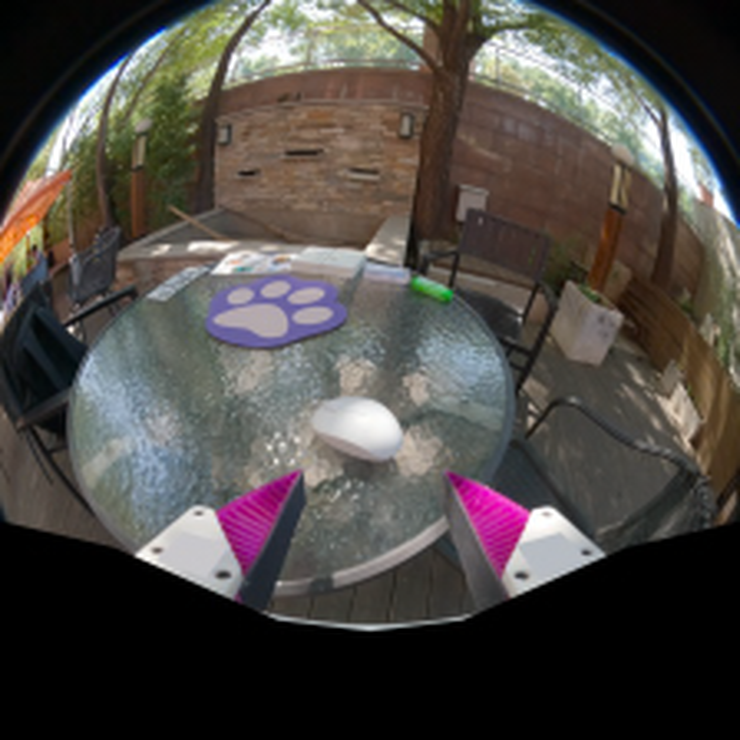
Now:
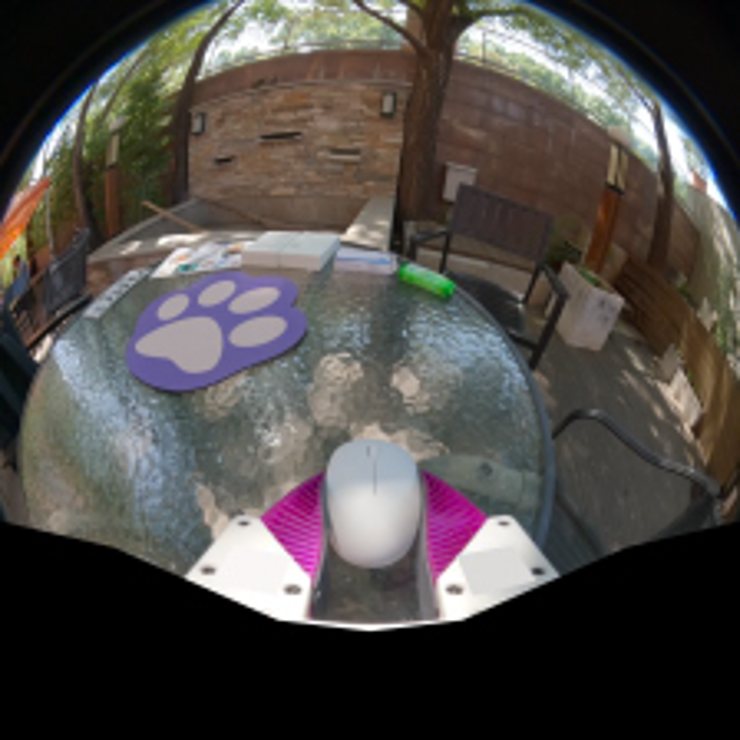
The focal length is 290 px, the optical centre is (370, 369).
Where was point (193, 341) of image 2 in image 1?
[264, 319]
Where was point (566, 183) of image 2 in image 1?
[573, 204]
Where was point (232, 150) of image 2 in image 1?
[257, 163]
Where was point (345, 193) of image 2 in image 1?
[363, 211]
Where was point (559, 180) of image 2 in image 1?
[567, 201]
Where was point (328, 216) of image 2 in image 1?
[347, 233]
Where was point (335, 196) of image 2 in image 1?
[354, 214]
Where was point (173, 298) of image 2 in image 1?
[239, 290]
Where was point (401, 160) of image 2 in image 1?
[417, 181]
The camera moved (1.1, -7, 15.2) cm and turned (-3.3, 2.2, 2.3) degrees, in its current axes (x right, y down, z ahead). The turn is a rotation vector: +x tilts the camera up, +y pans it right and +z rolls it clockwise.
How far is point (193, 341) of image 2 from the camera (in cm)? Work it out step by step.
Same point in image 1: (264, 319)
Lens distortion: too large to triangulate
Depth by eye ≈ 29.9 cm
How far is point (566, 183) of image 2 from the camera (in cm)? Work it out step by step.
Same point in image 1: (573, 204)
Lens distortion: too large to triangulate
Depth by eye ≈ 230.1 cm
